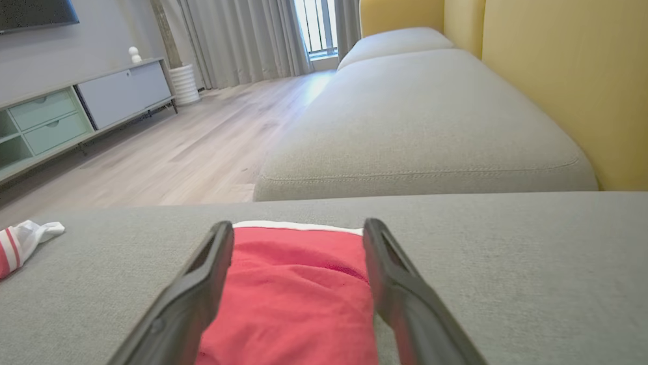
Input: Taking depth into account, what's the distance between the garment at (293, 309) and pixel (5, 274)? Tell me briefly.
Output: It's about 39 centimetres.
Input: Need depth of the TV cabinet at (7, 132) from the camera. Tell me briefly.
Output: The camera is 166 centimetres from the TV cabinet at (7, 132).
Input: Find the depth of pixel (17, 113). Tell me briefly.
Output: I'd say 166 centimetres.
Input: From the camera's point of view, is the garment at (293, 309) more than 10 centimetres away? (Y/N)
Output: Y.
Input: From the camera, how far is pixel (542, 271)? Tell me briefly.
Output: It's roughly 25 centimetres from the lens.
